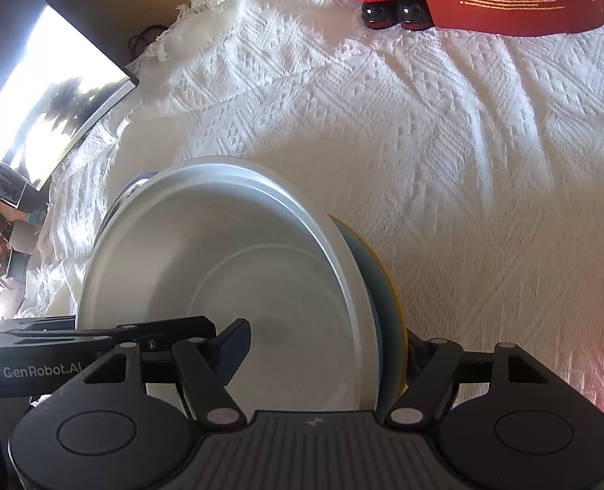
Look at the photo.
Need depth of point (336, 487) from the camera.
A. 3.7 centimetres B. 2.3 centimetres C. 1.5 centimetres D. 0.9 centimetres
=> A
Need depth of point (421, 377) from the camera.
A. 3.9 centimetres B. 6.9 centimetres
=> B
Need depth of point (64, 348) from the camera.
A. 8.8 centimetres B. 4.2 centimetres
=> A
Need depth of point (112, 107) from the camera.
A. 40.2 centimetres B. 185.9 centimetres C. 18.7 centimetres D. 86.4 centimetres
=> A
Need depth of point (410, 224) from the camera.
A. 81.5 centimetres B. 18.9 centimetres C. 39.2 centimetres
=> B
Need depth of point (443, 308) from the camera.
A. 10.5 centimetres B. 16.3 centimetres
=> B
